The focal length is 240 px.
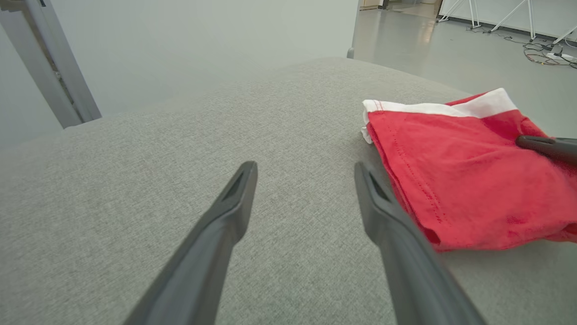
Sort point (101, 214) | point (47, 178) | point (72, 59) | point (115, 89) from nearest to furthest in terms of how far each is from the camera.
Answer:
point (101, 214)
point (47, 178)
point (72, 59)
point (115, 89)

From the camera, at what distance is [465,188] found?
0.167 meters

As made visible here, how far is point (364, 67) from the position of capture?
18.70 inches

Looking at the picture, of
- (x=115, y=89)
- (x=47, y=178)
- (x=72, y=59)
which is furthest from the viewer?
(x=115, y=89)

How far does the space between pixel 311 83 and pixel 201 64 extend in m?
0.390

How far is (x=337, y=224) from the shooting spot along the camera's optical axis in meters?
0.176

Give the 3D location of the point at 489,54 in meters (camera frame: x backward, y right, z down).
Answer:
(-2.121, 1.892, -1.018)

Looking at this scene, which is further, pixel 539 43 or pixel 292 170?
pixel 539 43

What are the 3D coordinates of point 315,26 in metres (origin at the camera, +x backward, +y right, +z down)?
(-0.842, 0.095, -0.483)

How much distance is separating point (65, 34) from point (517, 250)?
0.715 metres

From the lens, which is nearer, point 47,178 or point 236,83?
point 47,178

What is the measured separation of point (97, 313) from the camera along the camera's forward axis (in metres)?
0.127

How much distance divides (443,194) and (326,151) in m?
0.107

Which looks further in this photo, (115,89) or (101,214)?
(115,89)

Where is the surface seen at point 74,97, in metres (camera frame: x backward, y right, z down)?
(-0.493, -0.438, -0.134)

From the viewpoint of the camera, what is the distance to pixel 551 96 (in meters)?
1.476

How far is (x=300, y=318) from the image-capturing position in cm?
13.1

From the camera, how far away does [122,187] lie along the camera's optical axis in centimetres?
19.5

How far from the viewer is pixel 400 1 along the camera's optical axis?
4048 millimetres

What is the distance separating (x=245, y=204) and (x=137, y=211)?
0.133m

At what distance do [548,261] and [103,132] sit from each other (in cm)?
42.7

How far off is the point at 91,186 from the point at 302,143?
0.604 ft

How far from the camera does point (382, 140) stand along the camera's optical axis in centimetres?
20.3
